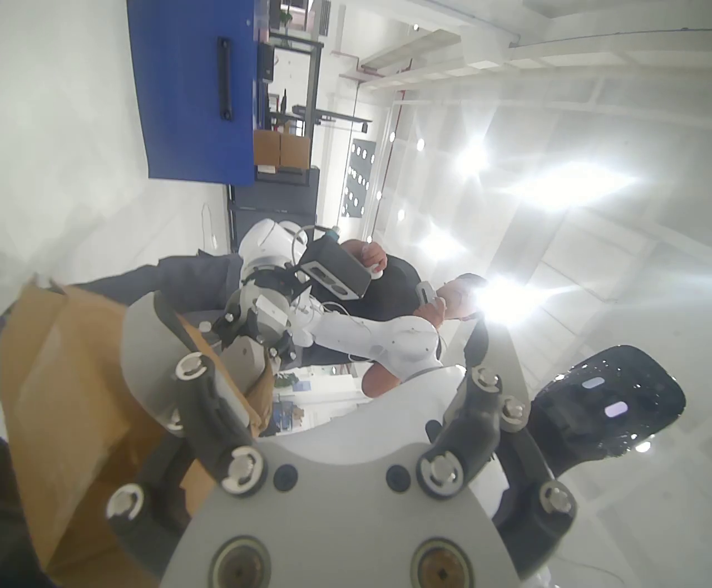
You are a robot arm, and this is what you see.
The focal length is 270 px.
| the spot at (266,457) z-depth (meters) | 0.06 |
| the spot at (310,114) z-depth (meters) | 1.64 |
| farther from viewpoint the spot at (391,191) vs the spot at (336,258) | spot at (391,191) |
| how much farther the spot at (167,183) is than the spot at (137,69) (meters) | 1.73 |
| dist the spot at (266,457) to the spot at (391,191) (meters) | 7.48 |
| the spot at (402,113)–the spot at (310,114) distance (meters) | 5.96 |
